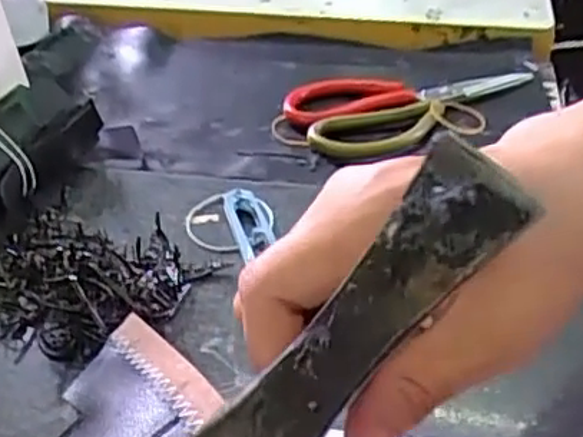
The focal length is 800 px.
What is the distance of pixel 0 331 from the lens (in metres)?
0.388

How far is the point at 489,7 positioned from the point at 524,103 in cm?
14.3

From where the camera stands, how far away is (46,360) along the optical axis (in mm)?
368

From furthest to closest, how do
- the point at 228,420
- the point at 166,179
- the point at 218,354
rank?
the point at 166,179, the point at 218,354, the point at 228,420

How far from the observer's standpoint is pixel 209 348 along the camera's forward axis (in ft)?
1.269

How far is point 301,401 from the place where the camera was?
0.524ft

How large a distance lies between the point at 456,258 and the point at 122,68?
594mm

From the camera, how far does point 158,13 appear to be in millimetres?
767

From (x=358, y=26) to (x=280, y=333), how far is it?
56.3 cm

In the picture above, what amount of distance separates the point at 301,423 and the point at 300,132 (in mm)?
453

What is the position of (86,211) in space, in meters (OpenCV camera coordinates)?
(-0.126, -0.004, 0.484)

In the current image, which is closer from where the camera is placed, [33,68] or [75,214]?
[75,214]

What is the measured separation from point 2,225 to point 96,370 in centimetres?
14.9

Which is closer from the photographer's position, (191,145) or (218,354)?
(218,354)

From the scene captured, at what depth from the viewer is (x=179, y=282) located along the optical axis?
16.56 inches

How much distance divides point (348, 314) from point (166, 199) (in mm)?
343

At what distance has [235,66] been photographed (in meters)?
0.714

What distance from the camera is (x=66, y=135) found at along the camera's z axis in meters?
0.497

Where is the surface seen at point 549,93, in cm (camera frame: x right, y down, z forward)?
(20.3, -9.7, 67.4)

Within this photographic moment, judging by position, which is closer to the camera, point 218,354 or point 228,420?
point 228,420

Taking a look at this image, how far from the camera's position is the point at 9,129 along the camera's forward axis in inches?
18.81

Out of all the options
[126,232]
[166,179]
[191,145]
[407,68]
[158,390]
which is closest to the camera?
[158,390]

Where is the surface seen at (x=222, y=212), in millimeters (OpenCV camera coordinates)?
(-41, -3, 480)
